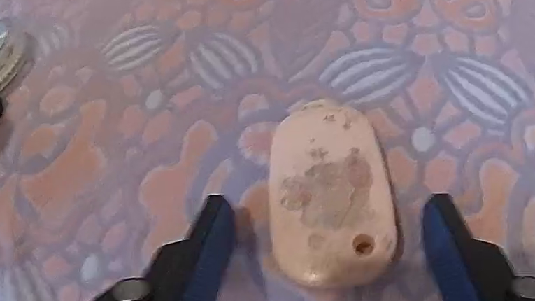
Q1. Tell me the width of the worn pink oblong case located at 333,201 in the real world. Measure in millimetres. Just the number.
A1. 34

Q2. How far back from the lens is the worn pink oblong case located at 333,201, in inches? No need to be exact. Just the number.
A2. 4

